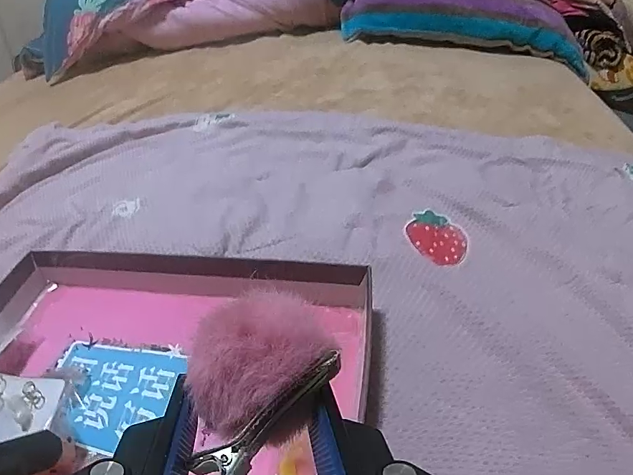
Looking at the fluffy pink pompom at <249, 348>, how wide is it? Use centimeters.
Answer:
3.7
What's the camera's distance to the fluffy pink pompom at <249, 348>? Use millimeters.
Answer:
106
